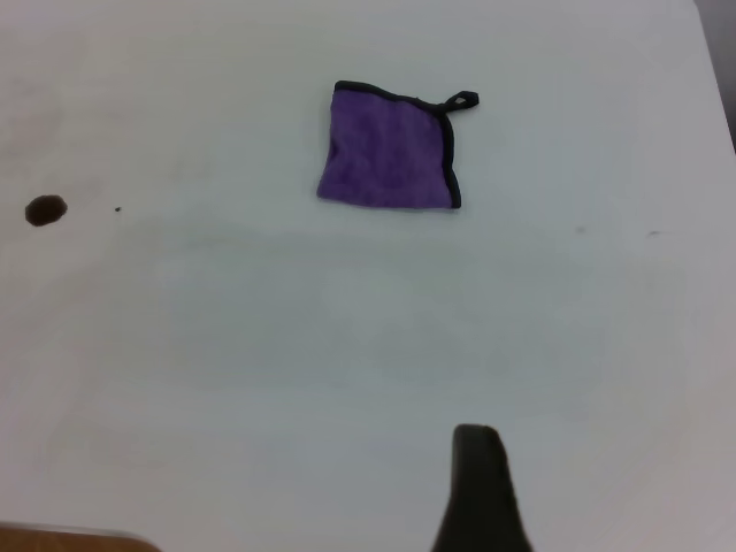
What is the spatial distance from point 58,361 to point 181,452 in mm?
113

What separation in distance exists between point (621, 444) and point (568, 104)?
310 millimetres

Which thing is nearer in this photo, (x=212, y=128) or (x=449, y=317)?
(x=449, y=317)

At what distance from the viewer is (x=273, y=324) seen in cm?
51.5

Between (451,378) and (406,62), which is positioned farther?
(406,62)

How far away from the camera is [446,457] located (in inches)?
18.58

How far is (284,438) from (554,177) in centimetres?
31.2

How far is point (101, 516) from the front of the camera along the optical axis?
1.464 feet

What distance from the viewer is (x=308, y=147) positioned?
1.958 feet

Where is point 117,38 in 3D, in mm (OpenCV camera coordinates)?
(-224, -224, 650)

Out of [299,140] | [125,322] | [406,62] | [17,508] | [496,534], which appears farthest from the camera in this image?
[406,62]

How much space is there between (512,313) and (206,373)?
22.9 centimetres

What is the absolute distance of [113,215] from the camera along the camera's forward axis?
556 millimetres

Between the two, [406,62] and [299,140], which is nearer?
[299,140]

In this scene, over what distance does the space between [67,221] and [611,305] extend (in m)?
0.425

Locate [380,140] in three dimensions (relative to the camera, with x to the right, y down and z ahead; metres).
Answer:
(0.015, -0.118, 0.585)

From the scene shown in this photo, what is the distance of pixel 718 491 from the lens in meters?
0.467

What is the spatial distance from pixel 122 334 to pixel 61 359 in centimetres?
4.4

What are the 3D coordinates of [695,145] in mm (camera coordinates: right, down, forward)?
(290, -119, 614)

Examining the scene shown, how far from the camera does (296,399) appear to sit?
487 millimetres

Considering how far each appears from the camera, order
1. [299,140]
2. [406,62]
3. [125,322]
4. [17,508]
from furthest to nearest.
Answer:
[406,62] → [299,140] → [125,322] → [17,508]

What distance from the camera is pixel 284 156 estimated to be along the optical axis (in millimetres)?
591

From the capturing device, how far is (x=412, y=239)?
1.823 ft
